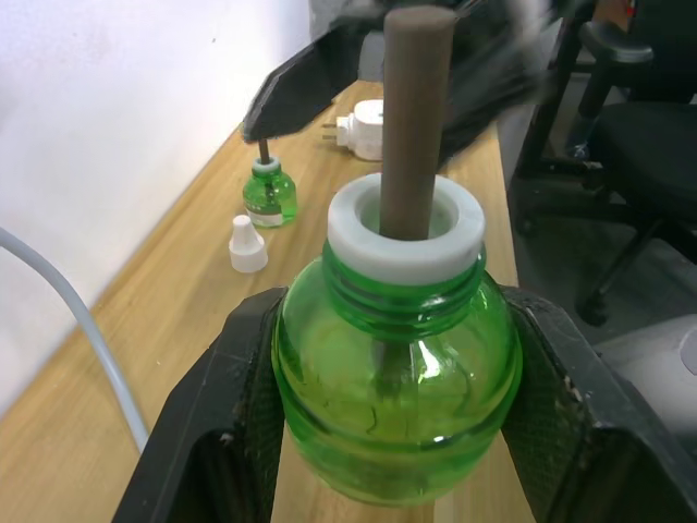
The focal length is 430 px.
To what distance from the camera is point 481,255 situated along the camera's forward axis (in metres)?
0.066

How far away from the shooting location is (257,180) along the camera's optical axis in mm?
308

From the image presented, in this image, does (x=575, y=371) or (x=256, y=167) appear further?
(x=256, y=167)

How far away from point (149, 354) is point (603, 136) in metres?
1.017

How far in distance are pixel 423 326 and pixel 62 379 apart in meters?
0.249

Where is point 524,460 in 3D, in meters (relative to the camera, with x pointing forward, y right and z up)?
(0.071, 0.030, -0.034)

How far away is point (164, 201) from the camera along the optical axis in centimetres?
34.6

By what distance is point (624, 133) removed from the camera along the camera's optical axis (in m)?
0.917

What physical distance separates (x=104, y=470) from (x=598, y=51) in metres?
1.008

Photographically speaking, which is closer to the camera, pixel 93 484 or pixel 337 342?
pixel 337 342

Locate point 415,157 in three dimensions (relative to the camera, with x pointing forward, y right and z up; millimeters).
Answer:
(57, 9, 14)

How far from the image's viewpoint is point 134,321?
0.262 metres

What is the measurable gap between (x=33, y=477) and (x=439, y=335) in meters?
0.235

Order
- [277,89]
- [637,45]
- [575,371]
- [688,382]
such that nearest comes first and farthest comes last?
[575,371] < [277,89] < [688,382] < [637,45]

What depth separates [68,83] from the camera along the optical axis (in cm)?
23.6

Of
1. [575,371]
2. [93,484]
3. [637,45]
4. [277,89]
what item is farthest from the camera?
[637,45]

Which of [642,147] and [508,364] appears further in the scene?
[642,147]

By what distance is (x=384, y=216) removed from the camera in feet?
0.210

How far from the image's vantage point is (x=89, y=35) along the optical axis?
246mm

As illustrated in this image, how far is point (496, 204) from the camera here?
0.350m

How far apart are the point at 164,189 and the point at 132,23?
0.390ft

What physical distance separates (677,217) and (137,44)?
0.990 metres

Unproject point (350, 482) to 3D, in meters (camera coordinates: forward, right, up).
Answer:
(0.074, 0.000, -0.039)
